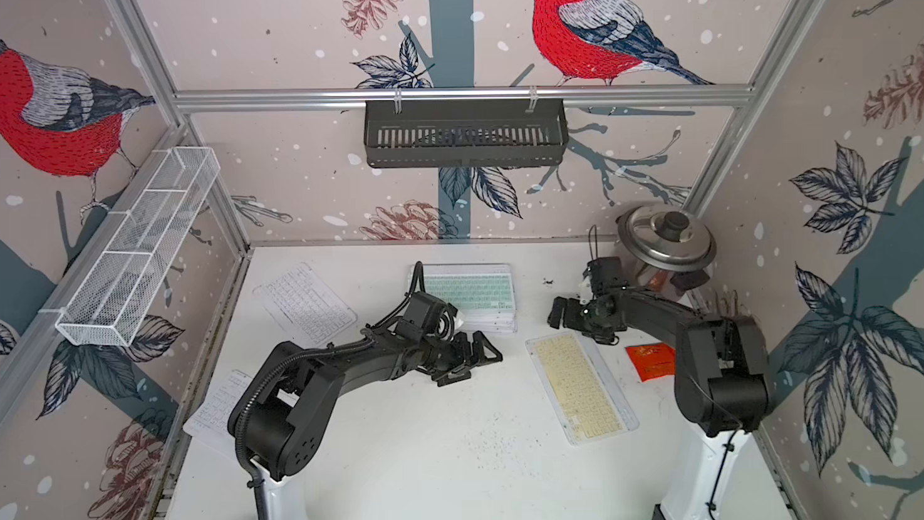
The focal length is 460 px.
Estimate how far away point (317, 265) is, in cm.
120.1
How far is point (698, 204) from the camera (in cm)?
114.3
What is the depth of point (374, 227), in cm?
124.8
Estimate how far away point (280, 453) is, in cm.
49.3
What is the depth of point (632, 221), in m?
1.014
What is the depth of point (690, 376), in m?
0.561
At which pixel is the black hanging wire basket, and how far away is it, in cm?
(439, 139), 106.7 cm
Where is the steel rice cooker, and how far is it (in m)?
(663, 240), 0.966 m
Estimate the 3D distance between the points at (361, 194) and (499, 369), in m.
0.567
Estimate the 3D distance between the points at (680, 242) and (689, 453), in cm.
53.9
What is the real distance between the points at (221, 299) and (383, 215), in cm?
47.5
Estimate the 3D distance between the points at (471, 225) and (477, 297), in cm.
25.2
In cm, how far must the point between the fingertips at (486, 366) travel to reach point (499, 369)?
9.1
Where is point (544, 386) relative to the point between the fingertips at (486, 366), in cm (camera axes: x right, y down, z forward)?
13.0, 5.4, 5.9
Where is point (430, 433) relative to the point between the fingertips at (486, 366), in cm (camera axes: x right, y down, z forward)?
-11.2, 13.2, -0.7
